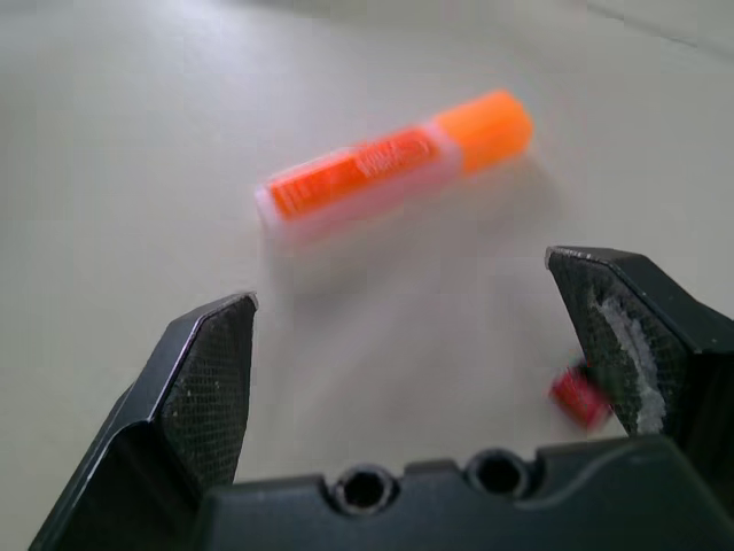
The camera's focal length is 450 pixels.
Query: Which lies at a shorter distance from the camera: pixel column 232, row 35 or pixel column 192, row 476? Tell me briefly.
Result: Pixel column 192, row 476.
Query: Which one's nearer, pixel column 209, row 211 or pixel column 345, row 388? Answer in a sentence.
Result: That would be pixel column 345, row 388.
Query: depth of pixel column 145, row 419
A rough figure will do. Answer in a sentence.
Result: It's roughly 59 millimeters from the lens.
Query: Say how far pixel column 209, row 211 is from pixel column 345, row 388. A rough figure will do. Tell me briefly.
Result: Close to 82 millimeters.
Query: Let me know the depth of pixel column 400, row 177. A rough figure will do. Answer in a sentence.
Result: I'd say 160 millimeters.
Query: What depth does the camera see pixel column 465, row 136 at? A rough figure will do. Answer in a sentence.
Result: I'd estimate 166 millimeters.
